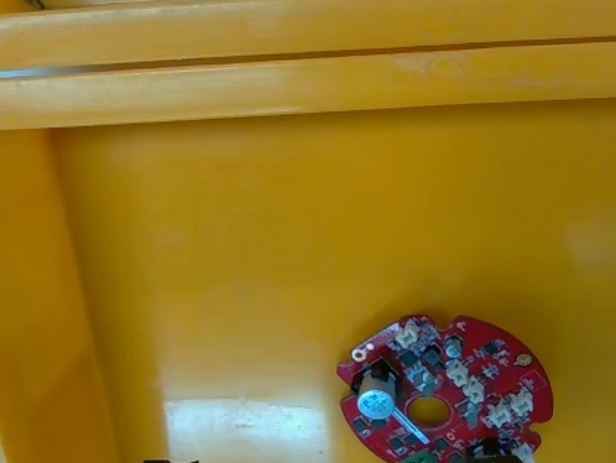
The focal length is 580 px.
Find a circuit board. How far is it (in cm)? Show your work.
Pixel: (483, 383)
Edges: (344, 362), (530, 424)
Size in the image = sqrt((530 - 344)**2 + (424 - 362)**2) = 196 px
Actual size ~ 8.6 cm
Depth = focal length * actual size / size in the image = 580 * 8.6 / 196 = 25.4 cm
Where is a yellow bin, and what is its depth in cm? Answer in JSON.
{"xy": [245, 76], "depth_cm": 16.1}
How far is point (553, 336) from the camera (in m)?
0.252
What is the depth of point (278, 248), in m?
0.245
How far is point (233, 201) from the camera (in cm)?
23.9
